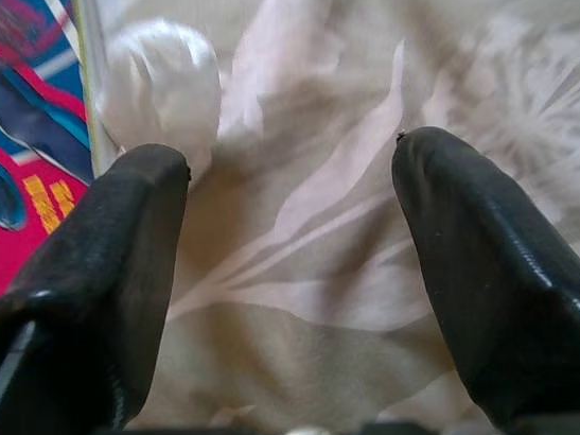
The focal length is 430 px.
<question>How much further from the camera does point [334, 49] appear to be than point [109, 190]?</question>
<answer>My estimate is 2.2 inches.</answer>
<question>depth check: point [57, 99] beyond point [398, 387]?</question>
<answer>yes</answer>
<question>What is the depth value of point [281, 406]?</question>
<answer>That's 4.6 inches.</answer>
<question>Using depth, how far is point [109, 190] from point [398, 387]?</question>
<answer>Close to 3.5 inches.</answer>
